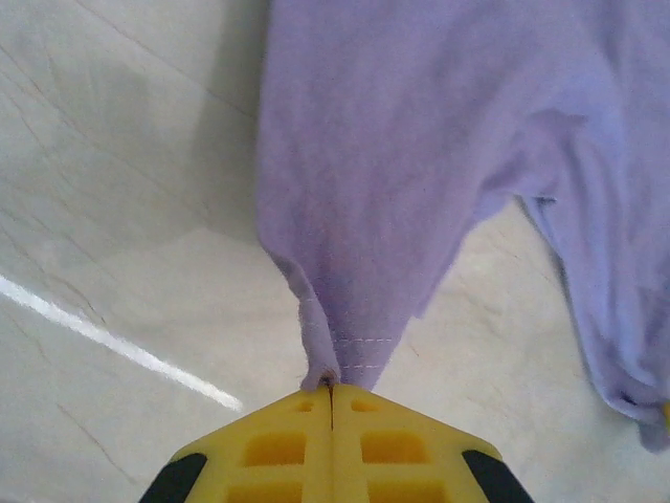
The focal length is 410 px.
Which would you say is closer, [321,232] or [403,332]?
[321,232]

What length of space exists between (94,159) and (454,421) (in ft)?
0.870

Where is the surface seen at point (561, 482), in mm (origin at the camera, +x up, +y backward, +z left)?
(-227, -402, -230)

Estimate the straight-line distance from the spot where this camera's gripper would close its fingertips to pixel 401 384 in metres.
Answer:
0.163

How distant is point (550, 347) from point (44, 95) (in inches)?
13.30

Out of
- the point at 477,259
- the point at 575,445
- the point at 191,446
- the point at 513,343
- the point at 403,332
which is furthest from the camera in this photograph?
the point at 575,445

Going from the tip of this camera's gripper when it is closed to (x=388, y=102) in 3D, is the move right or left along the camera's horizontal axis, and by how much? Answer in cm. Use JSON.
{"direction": "right", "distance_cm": 2.6}

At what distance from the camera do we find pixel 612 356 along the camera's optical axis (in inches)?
13.47

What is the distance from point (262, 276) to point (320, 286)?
1.03 inches

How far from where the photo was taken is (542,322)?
0.965 feet

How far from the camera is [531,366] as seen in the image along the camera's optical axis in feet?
1.002

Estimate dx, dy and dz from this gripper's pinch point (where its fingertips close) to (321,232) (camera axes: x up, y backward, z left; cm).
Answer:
(4.4, -8.8, 0.4)

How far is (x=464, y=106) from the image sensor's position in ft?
0.643

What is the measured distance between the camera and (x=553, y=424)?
1.161 ft

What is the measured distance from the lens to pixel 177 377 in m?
0.177

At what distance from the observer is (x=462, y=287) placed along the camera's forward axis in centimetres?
24.3

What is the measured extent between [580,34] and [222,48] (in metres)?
0.189

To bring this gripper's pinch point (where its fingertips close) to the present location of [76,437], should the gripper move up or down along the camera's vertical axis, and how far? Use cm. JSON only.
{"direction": "down", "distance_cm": 3.9}

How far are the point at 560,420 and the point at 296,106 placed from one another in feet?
1.168

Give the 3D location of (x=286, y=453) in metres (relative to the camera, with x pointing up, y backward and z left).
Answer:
(-0.035, -0.072, 0.008)

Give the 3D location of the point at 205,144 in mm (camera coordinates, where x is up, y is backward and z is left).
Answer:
(40, -153, 46)

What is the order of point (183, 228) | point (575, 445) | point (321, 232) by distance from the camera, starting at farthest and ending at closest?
point (575, 445) → point (321, 232) → point (183, 228)

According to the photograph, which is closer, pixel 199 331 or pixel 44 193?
pixel 44 193

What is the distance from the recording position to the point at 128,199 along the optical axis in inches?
5.76

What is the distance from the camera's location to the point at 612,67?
23.4 centimetres

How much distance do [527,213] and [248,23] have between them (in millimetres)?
190

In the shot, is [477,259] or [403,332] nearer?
[403,332]
